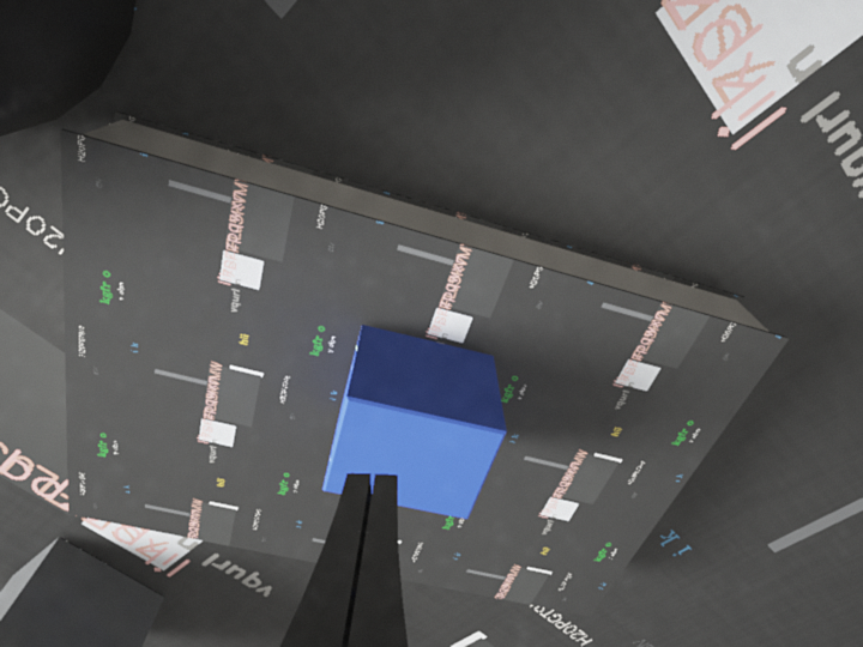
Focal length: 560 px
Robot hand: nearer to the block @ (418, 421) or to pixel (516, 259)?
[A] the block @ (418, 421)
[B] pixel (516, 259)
[A] the block @ (418, 421)
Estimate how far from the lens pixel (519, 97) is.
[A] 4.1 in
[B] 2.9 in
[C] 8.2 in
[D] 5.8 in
[D] 5.8 in
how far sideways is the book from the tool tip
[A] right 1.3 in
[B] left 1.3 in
[B] left 1.3 in
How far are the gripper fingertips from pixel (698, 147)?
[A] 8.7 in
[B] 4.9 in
[B] 4.9 in
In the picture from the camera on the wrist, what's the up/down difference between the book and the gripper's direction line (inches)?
Up 0.2 in
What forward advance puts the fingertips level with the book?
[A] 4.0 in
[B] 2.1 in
[B] 2.1 in
